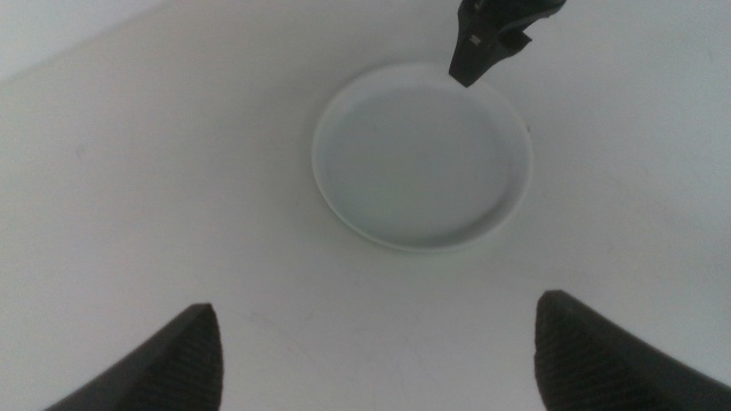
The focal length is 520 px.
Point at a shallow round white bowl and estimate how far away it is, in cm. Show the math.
Location: (423, 143)
Opposite edges: (312, 157), (530, 157)
Span in pixels = 530 - 312 = 218 px
Real span ≈ 20.0 cm
Depth = focal length × real span / span in pixels = 520 × 20.0 / 218 = 47.7 cm
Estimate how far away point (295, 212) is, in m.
0.460
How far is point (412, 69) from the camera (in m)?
0.529
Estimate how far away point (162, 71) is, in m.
0.542
